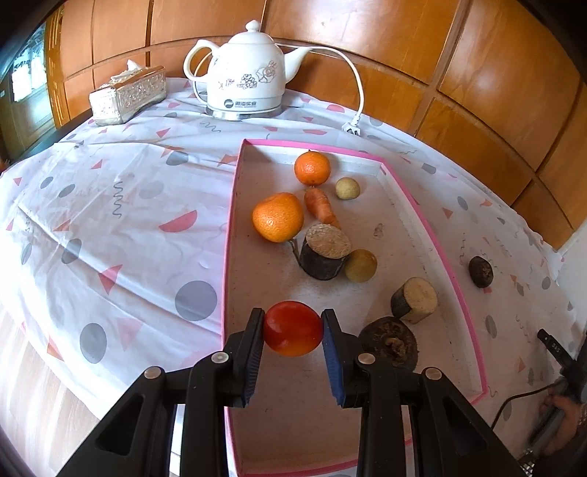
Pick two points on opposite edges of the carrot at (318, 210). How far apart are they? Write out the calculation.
Real size ≈ 2.1 cm
Endpoints: (310, 214), (331, 205)
Apparent size = √((331 − 310)² + (214 − 205)²) = 23 px
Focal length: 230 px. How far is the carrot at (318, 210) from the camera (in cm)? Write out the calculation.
Distance from the camera = focal length × real size / apparent size = 230 × 2.1 / 23 = 21.0 cm
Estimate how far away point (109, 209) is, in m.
0.180
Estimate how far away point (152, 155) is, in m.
0.239
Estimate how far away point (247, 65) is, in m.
0.264
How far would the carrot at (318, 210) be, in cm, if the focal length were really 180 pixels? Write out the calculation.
Distance from the camera = focal length × real size / apparent size = 180 × 2.1 / 23 = 16.4 cm
